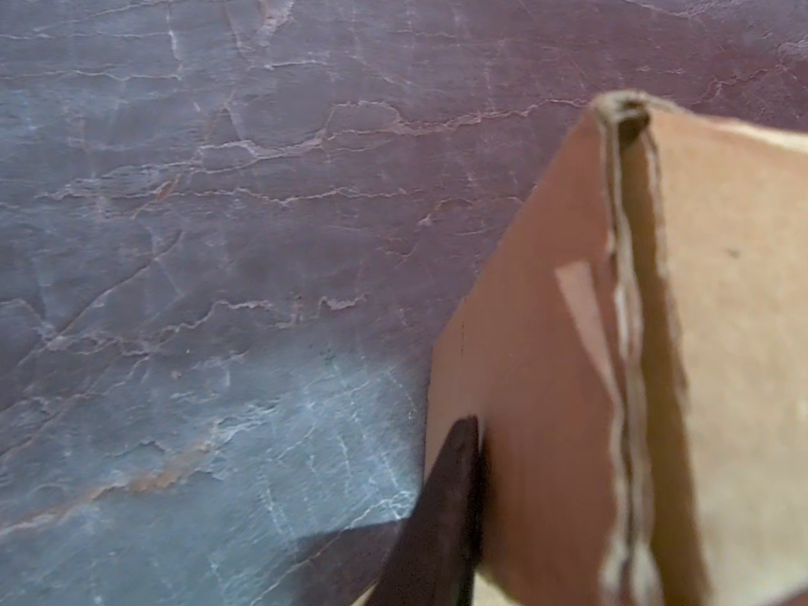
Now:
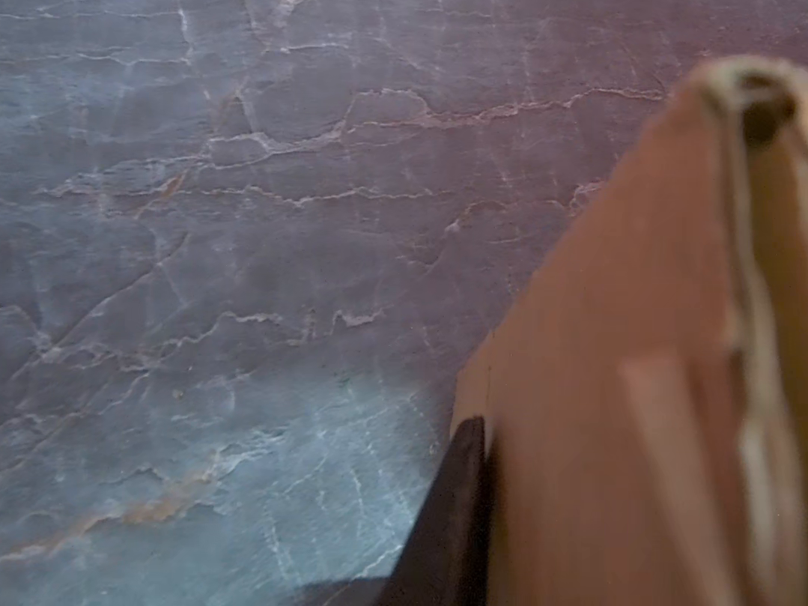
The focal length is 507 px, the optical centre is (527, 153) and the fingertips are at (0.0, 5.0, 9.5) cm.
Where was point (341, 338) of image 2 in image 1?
[326, 321]
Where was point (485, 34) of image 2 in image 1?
[450, 53]
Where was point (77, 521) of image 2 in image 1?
[85, 491]
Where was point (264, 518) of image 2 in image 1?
[259, 481]
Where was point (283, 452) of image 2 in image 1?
[276, 423]
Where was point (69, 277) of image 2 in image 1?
[71, 272]
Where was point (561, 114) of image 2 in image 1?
[519, 122]
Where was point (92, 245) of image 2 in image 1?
[92, 243]
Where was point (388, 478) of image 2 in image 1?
[371, 441]
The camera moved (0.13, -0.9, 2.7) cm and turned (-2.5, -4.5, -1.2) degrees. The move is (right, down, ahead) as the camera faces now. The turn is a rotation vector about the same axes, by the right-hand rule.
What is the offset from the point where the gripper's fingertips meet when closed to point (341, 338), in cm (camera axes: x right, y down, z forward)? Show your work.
In image 1: (326, 321)
Lens distortion: small
Corrected for the turn = (326, 321) rotated by (2.5, 4.5, 1.2) degrees = (370, 289)
Shift in y = 289 - 338 = -49 px
Pixels from centre = 289 - 153 = 136 px
Depth = (focal length * move down - pixels from centre * move ahead) / shift = (507 * (-0.9) - 136 * 2.7) / (-49) = (-456.3 - 367.2) / (-49) = -823.5 / (-49) = 16.8 cm
Right of the camera ~ -6.2 cm
Down from the camera ~ 5.7 cm
From the fingertips = (right, down, depth) - fingertips = (-6.2, 5.7, 16.8) - (0.0, 5.0, 9.5) = (-6.2, 0.7, 7.3) cm
If I closed now, would that point be between the fingertips? no
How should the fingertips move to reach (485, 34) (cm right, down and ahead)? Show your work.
In image 1: (450, 53)
Lens distortion: small
Corrected for the turn = (450, 53) rotated by (2.5, 4.5, 1.2) degrees = (492, 30)
Shift in x = 492 - 485 = 7 px, too small to triangulate
Depth ~ 21.9 cm
Right of the camera ~ -1.8 cm
Down from the camera ~ -4.8 cm
From the fingertips = (right, down, depth) - fingertips = (-1.8, -4.8, 21.9) - (0.0, 5.0, 9.5) = (-1.8, -9.8, 12.4) cm
If I closed now, would that point be between the fingertips? no
